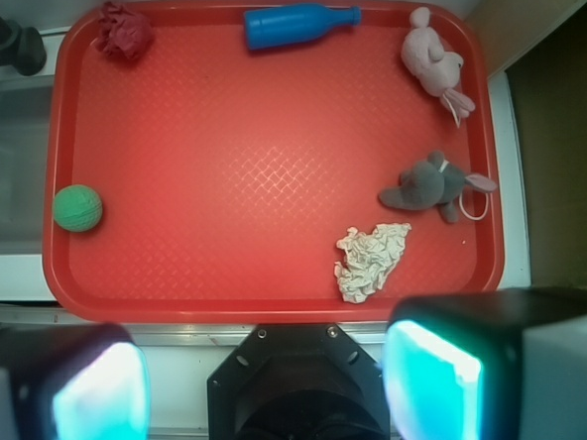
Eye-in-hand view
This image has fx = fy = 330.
Query: distance camera the point at x=156, y=423
Result: It's about 28.7 cm away.
Query: At what distance from the camera does the point at x=72, y=132 appear?
Result: About 29.8 cm from the camera.
Query: Let me know the depth of the point at x=281, y=276.
Result: That's 30.3 cm.
Query: What's the camera's distance to the point at x=272, y=293?
Result: Close to 30.2 cm.
Query: If you measured straight from the point at x=72, y=132 to the point at x=156, y=423 with a ruler, what would you get?
Result: Just about 29.3 cm.
Query: Find the distance between the point at x=153, y=54 and the camera.
Result: Looks like 31.4 cm.
Query: What distance separates the point at x=158, y=290 from the camera?
Result: It's 29.3 cm away.
